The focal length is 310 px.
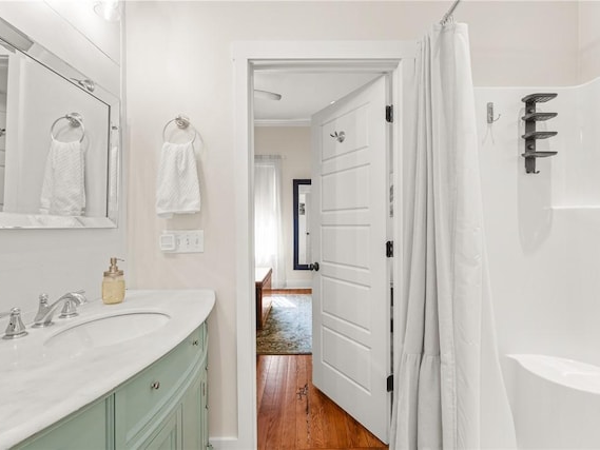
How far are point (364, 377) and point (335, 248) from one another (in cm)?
83

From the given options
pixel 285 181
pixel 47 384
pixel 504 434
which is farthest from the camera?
pixel 285 181

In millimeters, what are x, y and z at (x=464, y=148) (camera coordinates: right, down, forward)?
(686, -321, 1267)

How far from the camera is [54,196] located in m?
1.24

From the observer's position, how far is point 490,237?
1.63m

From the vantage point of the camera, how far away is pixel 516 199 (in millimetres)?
1617

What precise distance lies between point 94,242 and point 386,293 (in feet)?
5.00

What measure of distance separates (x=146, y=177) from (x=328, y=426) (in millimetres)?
1841

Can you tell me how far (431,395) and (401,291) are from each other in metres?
0.51

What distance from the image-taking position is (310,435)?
1825 millimetres

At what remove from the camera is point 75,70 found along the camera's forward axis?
4.47 ft

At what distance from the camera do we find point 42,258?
1193mm

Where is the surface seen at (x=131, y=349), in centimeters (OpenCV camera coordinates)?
(-47, 35, 86)

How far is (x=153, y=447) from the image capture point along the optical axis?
90 cm

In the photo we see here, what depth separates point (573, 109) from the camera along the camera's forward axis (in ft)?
5.23

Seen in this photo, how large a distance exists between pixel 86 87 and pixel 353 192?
1485 millimetres

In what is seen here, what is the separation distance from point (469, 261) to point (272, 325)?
2.86 meters

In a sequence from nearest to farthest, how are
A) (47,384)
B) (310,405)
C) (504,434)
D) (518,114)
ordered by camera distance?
(47,384)
(504,434)
(518,114)
(310,405)

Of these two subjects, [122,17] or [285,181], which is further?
[285,181]

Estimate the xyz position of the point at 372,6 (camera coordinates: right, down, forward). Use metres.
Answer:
(0.39, -1.18, 1.65)

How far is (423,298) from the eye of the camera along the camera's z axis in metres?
1.41

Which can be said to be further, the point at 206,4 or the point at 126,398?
the point at 206,4

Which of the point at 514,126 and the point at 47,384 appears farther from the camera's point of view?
the point at 514,126
